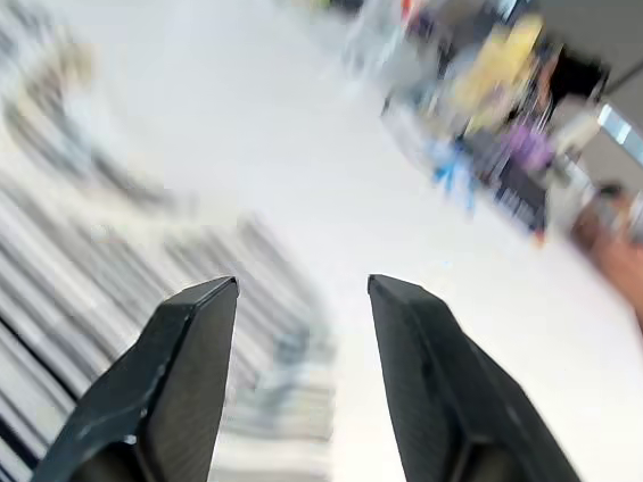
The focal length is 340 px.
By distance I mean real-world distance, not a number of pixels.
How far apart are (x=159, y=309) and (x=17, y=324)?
0.310 ft

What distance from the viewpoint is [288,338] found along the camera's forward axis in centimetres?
18.5

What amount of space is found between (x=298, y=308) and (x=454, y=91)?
0.47 m

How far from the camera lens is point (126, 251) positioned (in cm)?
16.4

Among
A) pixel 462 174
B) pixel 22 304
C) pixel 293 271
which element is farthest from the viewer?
pixel 462 174

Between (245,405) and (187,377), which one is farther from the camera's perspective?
(245,405)

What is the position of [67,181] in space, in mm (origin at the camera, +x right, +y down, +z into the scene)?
(-125, -29, 168)

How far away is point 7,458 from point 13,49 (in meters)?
0.22

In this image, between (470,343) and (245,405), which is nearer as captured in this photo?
(470,343)

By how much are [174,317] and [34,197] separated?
5.37 inches

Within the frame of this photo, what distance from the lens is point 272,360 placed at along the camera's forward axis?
17.1cm

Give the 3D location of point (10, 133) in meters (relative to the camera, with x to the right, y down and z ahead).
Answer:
(-0.152, -0.053, 0.166)

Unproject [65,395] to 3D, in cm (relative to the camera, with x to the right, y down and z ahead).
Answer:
(-9.2, 5.5, 11.7)

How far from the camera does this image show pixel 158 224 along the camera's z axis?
0.603 feet

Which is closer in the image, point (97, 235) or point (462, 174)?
point (97, 235)

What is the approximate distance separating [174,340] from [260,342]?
0.380 feet

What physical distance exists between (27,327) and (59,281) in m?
0.02

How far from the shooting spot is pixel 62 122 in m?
0.19

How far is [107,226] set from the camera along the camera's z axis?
0.17m

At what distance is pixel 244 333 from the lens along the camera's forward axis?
0.565 ft

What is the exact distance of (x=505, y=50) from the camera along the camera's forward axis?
50.0 cm

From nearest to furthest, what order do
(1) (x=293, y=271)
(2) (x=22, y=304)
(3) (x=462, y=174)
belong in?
(2) (x=22, y=304) → (1) (x=293, y=271) → (3) (x=462, y=174)

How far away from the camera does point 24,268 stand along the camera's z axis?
13.4 centimetres
